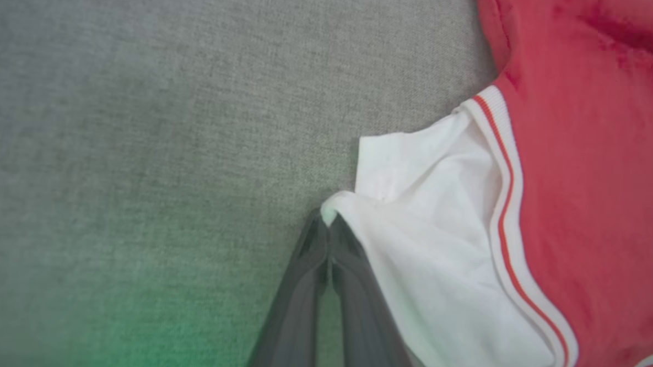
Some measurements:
1. What's the camera's distance to the spot at pixel (x=181, y=11) (millimetres)? Roughly is fine. Leave out the unit.
89
2. From this vantage point, how far off is the white sleeve near (x=421, y=228) (millimetres)? Roughly is fine. Leave out the unit.
102
3. Give me the depth of the spot at pixel (x=32, y=75). Give it in millimetres. Roughly is fine. Leave out the unit.
76
4. Estimate the distance between the camera and the spot at pixel (x=444, y=199). Give it in millimetres. Roughly is fine. Leave out the unit.
106
5. Depth estimate for the spot at pixel (x=455, y=277), please. Give it in millimetres. Roughly is fine. Leave out the unit.
101
6. Which is the far one, the spot at pixel (x=427, y=330) or the spot at pixel (x=43, y=153)?
spot at pixel (x=427, y=330)
7. How much distance separates the camera from the spot at pixel (x=260, y=12) (millimetres)? Roughly is fine. Leave out the unit.
97
